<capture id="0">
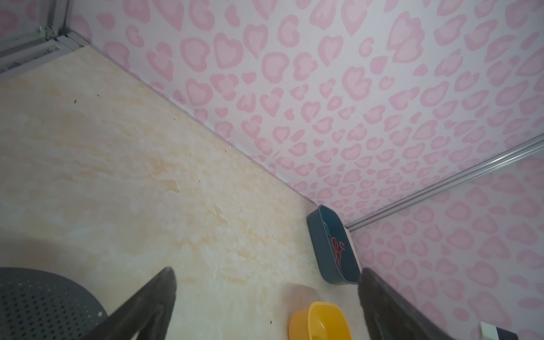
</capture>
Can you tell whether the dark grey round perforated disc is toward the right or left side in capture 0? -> left
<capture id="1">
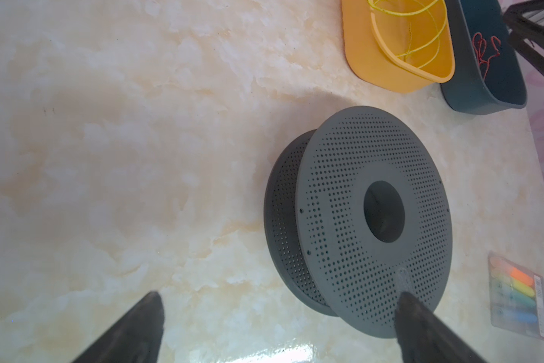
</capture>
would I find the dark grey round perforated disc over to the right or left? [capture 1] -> right
